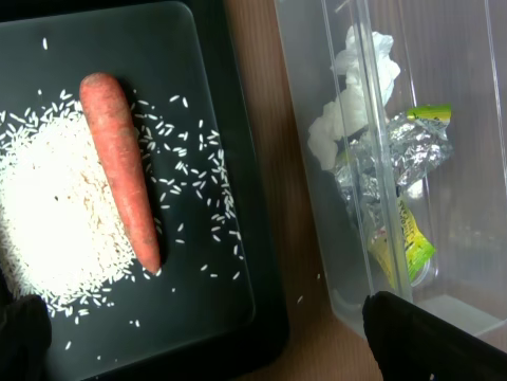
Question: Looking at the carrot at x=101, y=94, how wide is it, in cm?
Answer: 2.2 centimeters

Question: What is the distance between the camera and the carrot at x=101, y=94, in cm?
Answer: 21.6 centimeters

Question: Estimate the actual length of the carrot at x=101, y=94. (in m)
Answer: 0.135 meters

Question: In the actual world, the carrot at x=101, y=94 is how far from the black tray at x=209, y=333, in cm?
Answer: 19.2 centimeters

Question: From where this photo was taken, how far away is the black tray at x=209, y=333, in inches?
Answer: 10.5 inches

